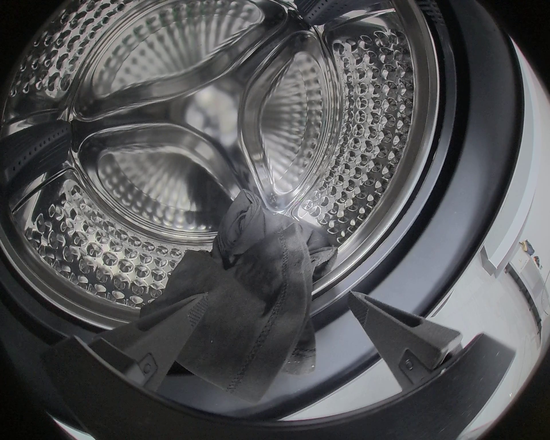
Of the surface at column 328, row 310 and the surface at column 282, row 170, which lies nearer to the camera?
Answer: The surface at column 328, row 310.
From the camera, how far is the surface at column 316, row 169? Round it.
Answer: Approximately 31 centimeters.
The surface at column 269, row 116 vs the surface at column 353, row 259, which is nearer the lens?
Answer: The surface at column 353, row 259.
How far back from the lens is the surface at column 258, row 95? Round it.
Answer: Approximately 18 centimeters.
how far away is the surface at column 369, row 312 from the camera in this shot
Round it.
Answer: Approximately 6 centimeters.
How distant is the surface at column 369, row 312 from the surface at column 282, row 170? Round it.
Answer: Approximately 28 centimeters.
